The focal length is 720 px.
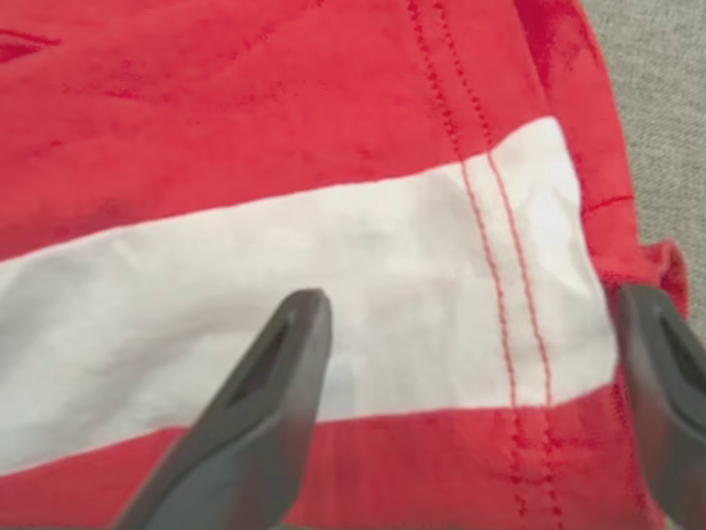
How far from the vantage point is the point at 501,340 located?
0.103m

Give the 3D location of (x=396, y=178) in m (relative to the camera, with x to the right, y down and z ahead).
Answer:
(0.007, -0.014, 0.117)

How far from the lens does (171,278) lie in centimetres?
12.0

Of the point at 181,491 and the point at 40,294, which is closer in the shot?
the point at 181,491

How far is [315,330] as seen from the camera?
0.099 meters

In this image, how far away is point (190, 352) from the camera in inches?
4.84

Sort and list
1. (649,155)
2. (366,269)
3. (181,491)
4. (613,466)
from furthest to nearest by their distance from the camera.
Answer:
(649,155), (366,269), (613,466), (181,491)

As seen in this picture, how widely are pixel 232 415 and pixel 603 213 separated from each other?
6.4cm

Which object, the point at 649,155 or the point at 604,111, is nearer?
the point at 604,111

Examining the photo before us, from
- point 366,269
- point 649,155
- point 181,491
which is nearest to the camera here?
point 181,491

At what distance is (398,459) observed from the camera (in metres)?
0.110

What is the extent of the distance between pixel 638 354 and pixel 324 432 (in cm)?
5.1

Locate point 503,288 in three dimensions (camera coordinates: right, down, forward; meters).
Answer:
(0.022, 0.004, 0.104)

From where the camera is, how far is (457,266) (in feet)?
0.357

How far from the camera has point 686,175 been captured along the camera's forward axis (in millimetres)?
144

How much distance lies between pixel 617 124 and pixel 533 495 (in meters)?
0.062

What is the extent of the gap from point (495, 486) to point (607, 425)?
19 mm

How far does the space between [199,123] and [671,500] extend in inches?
3.68

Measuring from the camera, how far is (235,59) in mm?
129

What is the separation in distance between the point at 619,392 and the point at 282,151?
0.067m

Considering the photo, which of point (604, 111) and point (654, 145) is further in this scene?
point (654, 145)

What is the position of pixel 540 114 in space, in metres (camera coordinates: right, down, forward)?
(0.030, -0.024, 0.112)

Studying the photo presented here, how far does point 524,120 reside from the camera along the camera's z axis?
11.2cm
